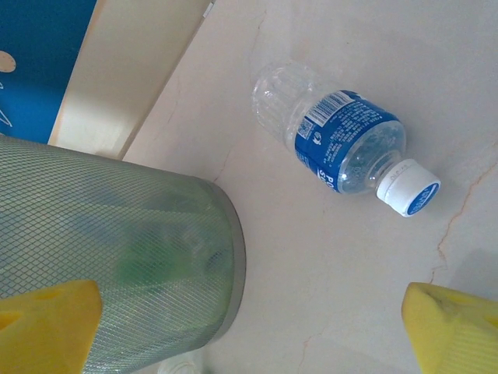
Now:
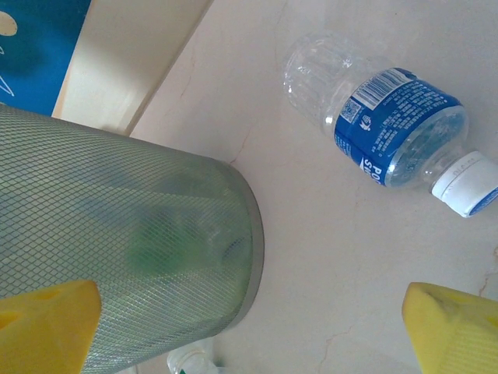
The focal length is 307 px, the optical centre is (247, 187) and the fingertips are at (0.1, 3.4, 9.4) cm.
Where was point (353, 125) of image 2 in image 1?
[308, 141]
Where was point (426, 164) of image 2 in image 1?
[370, 171]
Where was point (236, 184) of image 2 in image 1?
[217, 199]
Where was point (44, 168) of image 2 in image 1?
[37, 189]
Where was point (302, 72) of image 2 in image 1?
[267, 96]
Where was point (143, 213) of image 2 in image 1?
[131, 228]
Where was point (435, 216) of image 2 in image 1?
[386, 218]
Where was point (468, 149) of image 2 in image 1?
[405, 158]
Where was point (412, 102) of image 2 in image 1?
[352, 119]
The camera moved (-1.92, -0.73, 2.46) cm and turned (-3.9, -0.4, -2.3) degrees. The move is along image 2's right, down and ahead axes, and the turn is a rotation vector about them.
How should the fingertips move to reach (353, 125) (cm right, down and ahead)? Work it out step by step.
Same point in image 1: (308, 141)
Lens distortion: small
Without the rotation = (308, 141) rotated by (3.9, 0.4, 2.3) degrees = (313, 122)
Parallax in x = 313 - 353 = -40 px
Pixels from centre = 313 - 247 = 66 px
Depth = (focal length * move right - pixels from centre * move ahead) / parallax = (307 * (-1.92) - 66 * 2.46) / (-40) = (-589.44 - 162.36) / (-40) = -751.8 / (-40) = 18.8 cm
Right of the camera = (x - centre x) * depth / focal length = (353 - 247) * 18.8 / 307 = 6.5 cm
Down from the camera = (y - centre y) * depth / focal length = (125 - 187) * 18.8 / 307 = -3.8 cm
Offset = (right, down, depth) - fingertips = (6.5, -3.8, 18.8) - (0.1, 3.4, 9.4) = (6.4, -7.2, 9.4) cm
Would closing now pinch that exact spot? no
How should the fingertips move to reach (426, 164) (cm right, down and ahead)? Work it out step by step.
Same point in image 1: (370, 171)
Lens distortion: small
Without the rotation = (370, 171) rotated by (3.9, 0.4, 2.3) degrees = (374, 155)
Parallax in x = 374 - 426 = -52 px
Pixels from centre = 374 - 247 = 127 px
Depth = (focal length * move right - pixels from centre * move ahead) / parallax = (307 * (-1.92) - 127 * 2.46) / (-52) = (-589.44 - 312.42) / (-52) = -901.86 / (-52) = 17.3 cm
Right of the camera = (x - centre x) * depth / focal length = (426 - 247) * 17.3 / 307 = 10.1 cm
Down from the camera = (y - centre y) * depth / focal length = (164 - 187) * 17.3 / 307 = -1.3 cm
Offset = (right, down, depth) - fingertips = (10.1, -1.3, 17.3) - (0.1, 3.4, 9.4) = (10.0, -4.7, 7.9) cm
Would closing now pinch that exact spot? no
